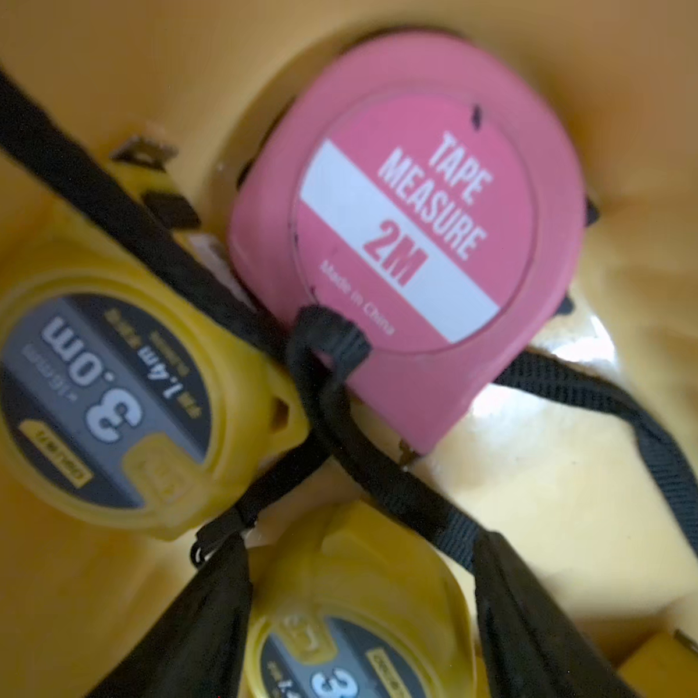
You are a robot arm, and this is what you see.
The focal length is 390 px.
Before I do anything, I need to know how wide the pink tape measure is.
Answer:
Around 5.5 cm
